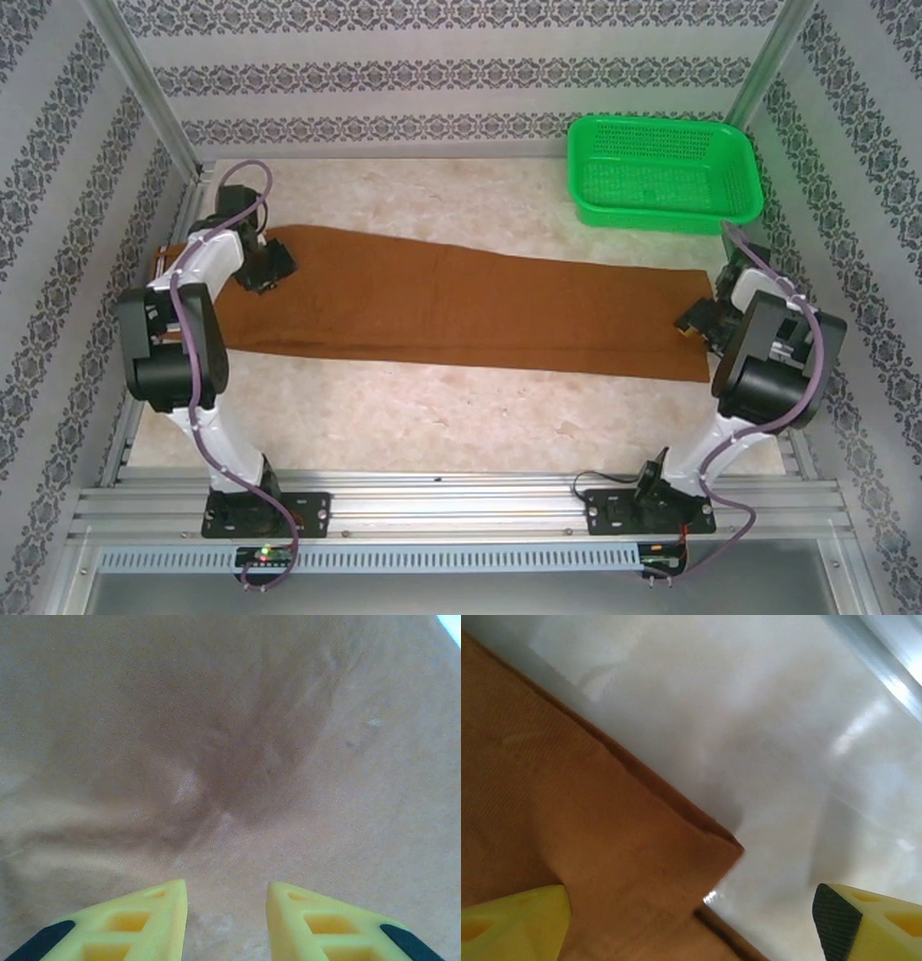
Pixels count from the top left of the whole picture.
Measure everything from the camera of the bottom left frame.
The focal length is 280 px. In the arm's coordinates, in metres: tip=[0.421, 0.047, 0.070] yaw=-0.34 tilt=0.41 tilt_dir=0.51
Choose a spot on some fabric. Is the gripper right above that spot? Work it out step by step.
Fabric: at (237, 745)
Spot straight below the gripper: (198, 841)
Offset right in the picture ≈ 0.020 m
Offset up in the picture ≈ 0.049 m
Picture right, in the arm's axes = (cos(yaw), sin(yaw)) = (cos(-0.34), sin(-0.34)) = (0.943, -0.333)
Picture up, in the arm's axes = (-sin(yaw), cos(yaw)) = (0.333, 0.943)
Move = offset right * picture right + offset up * picture up = 0.020 * (0.943, -0.333) + 0.049 * (0.333, 0.943) = (0.035, 0.040) m
New position = tip + move = (0.421, 0.047) + (0.035, 0.040) = (0.456, 0.087) m
Length of the move = sqrt(0.035^2 + 0.040^2) = 0.053 m
Lined up (within 0.02 m)? 0.053 >= 0.02, so no
